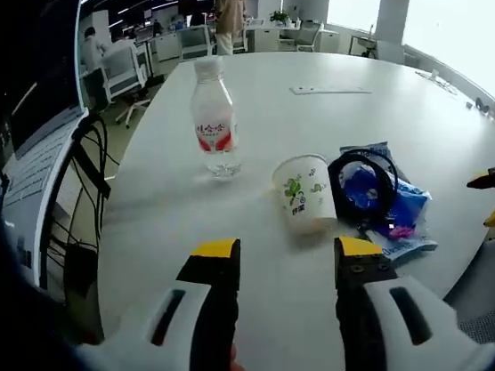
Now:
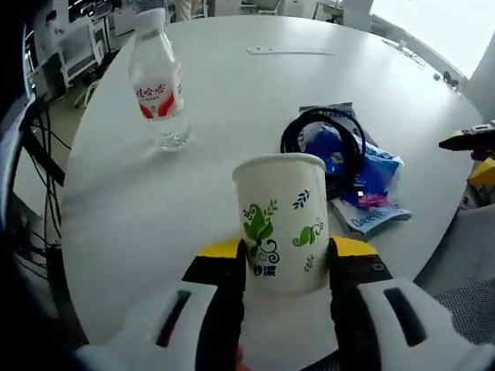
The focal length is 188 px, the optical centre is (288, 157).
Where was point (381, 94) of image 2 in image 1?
[415, 131]
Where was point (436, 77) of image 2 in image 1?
[468, 106]
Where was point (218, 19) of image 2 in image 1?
[260, 55]
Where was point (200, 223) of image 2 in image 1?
[247, 245]
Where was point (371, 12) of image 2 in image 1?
[403, 43]
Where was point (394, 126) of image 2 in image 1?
[427, 162]
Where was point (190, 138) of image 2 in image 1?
[241, 170]
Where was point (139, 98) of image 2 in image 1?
[198, 132]
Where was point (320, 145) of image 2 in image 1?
[358, 182]
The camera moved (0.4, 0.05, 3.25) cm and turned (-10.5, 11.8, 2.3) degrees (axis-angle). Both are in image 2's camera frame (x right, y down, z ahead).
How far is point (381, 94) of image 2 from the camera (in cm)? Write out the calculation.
Same point in image 1: (415, 131)
Lens distortion: too large to triangulate
Estimated depth ≈ 44.1 cm
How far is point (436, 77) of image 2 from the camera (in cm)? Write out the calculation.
Same point in image 1: (468, 106)
Lens distortion: too large to triangulate
Estimated depth ≈ 95.6 cm
